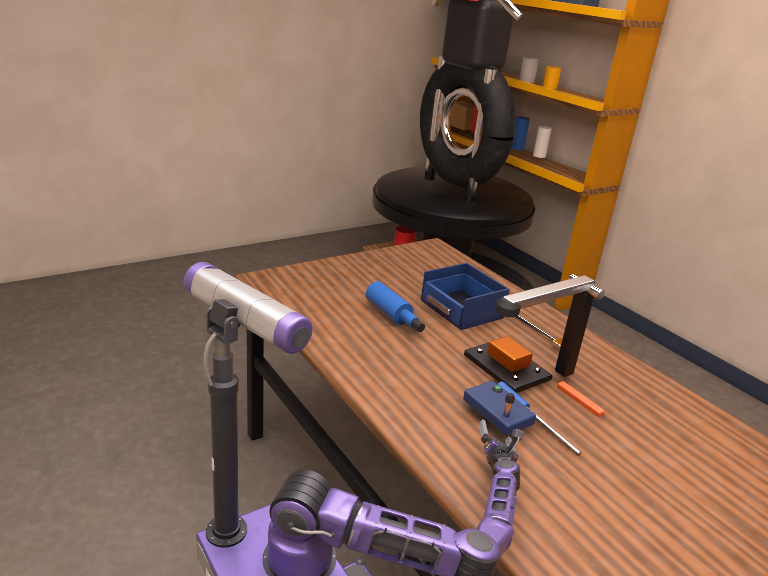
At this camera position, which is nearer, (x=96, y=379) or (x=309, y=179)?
(x=96, y=379)

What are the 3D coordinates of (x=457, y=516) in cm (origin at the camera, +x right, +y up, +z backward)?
(18.5, -57.5, -162.0)

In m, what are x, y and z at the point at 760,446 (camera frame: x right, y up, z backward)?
(1.148, -0.483, -1.961)

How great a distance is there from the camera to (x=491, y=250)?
5344 mm

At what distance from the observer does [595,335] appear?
2484mm

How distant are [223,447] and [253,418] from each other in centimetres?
172.2

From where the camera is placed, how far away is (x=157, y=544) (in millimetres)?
2465

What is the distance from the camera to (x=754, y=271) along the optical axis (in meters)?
3.617

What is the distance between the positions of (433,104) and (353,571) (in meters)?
3.211

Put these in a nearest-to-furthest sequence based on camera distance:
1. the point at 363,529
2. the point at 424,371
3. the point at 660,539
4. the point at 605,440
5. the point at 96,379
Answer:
the point at 363,529, the point at 660,539, the point at 605,440, the point at 424,371, the point at 96,379

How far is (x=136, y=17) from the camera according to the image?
3.912 meters

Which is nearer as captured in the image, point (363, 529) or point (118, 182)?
point (363, 529)

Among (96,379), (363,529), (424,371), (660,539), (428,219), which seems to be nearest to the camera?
(363,529)

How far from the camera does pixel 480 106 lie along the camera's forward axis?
3.867 m

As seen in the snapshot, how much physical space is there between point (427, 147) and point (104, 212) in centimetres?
220.9

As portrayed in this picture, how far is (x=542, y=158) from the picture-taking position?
183.96 inches

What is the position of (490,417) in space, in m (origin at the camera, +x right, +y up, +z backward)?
(0.314, -0.382, -1.897)

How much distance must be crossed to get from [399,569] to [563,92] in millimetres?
2958

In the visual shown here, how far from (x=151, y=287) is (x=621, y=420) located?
10.602 feet

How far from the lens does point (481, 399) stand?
194.2cm

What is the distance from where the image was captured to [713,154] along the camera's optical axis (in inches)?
145.23

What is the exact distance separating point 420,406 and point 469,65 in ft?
8.253

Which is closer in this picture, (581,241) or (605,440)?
(605,440)
